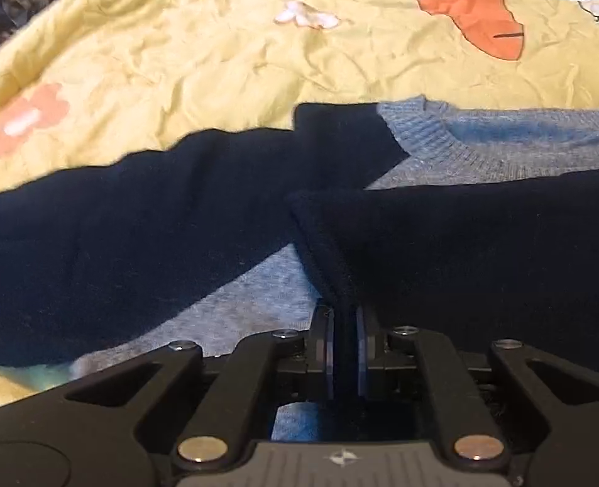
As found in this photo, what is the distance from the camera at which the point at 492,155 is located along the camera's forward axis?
23.1 centimetres

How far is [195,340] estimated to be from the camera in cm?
16.5

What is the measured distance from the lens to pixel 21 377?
0.161 meters

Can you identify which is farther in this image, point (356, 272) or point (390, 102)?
point (390, 102)

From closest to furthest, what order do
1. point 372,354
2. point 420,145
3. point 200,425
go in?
1. point 200,425
2. point 372,354
3. point 420,145

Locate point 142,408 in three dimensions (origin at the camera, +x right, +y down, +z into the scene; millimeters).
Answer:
(-27, 28, 72)

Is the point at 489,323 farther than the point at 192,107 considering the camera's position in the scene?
No

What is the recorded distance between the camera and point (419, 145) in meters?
0.235

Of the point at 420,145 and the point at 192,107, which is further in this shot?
the point at 192,107

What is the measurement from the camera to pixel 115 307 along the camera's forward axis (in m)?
0.176

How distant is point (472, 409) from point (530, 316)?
0.092 meters

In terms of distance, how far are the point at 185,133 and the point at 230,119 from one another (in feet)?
0.097

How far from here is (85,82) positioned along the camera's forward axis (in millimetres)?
341

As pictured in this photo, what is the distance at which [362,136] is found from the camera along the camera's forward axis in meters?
0.240

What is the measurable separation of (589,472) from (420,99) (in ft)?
0.833

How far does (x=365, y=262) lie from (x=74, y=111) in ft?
0.858

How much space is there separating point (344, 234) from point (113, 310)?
96 millimetres

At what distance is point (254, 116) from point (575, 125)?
7.72 inches

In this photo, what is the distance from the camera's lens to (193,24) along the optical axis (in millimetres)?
395

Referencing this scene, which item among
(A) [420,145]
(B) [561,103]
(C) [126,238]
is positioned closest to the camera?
(C) [126,238]

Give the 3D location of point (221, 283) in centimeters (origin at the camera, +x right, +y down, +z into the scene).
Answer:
(-3.1, 1.6, 18.5)

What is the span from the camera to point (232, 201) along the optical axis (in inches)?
8.51

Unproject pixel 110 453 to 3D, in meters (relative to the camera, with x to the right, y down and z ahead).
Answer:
(-0.028, 0.031, 0.060)
